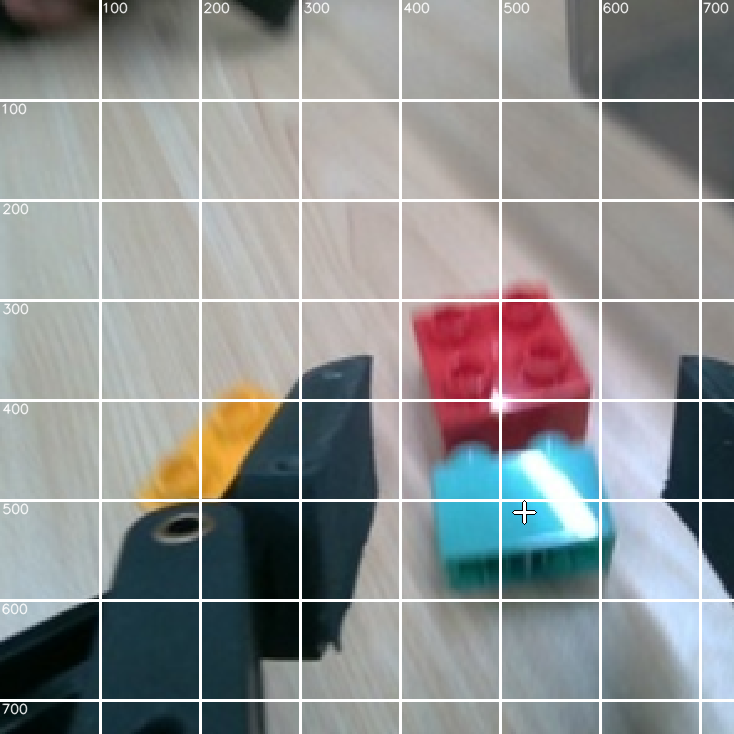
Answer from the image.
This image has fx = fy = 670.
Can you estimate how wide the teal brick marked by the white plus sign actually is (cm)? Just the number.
3.1
